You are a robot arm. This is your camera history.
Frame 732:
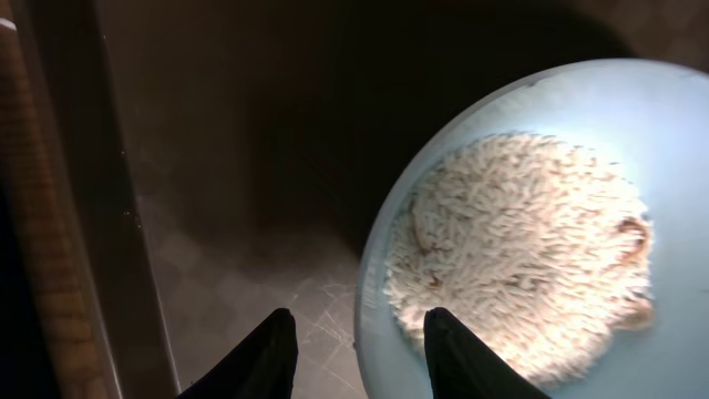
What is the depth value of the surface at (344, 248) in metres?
It's roughly 0.13 m from the lens.
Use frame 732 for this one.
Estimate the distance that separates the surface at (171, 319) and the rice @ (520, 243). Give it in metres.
The distance is about 0.13 m.
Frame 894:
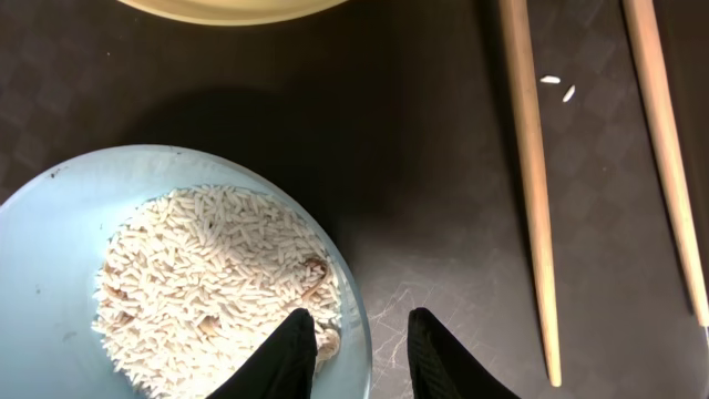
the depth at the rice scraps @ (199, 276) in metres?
It's 0.13 m away.
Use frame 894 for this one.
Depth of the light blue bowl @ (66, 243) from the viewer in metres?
Around 0.12 m.
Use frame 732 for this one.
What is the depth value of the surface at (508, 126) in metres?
The surface at (508, 126) sits about 0.12 m away.
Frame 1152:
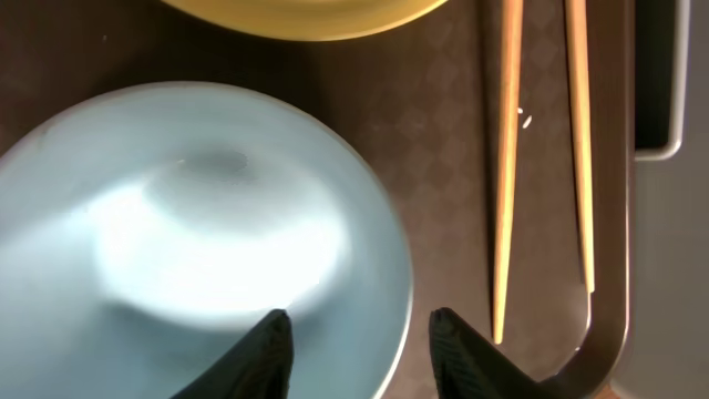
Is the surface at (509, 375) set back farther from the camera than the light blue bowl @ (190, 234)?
no
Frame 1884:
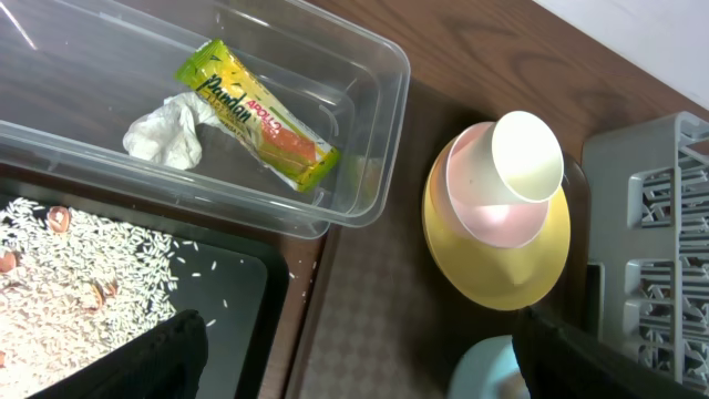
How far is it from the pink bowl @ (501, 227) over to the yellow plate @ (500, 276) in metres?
My estimate is 0.05 m.
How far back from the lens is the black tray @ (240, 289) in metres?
Around 0.28 m.
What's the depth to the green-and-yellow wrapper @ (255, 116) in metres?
That's 0.29 m.
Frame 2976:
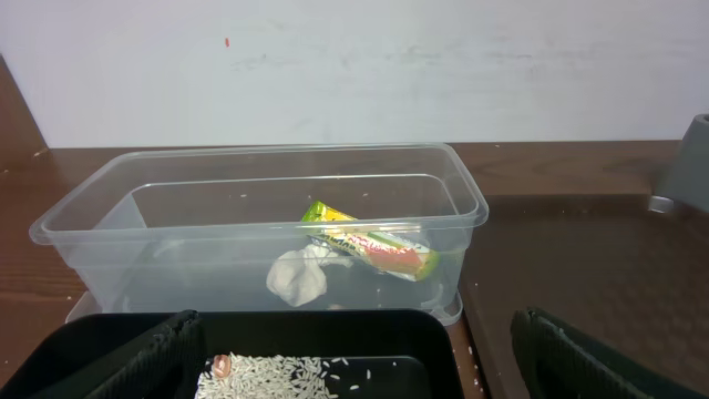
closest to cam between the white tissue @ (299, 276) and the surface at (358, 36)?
The nearer one is the white tissue @ (299, 276).
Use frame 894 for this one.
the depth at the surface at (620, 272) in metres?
Estimated at 0.14 m.
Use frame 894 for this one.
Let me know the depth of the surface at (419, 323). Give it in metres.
It's roughly 0.08 m from the lens.
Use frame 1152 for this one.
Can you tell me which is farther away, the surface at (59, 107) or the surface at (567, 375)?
The surface at (567, 375) is deeper.
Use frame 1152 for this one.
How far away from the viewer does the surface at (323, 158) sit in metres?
Its depth is about 0.12 m.
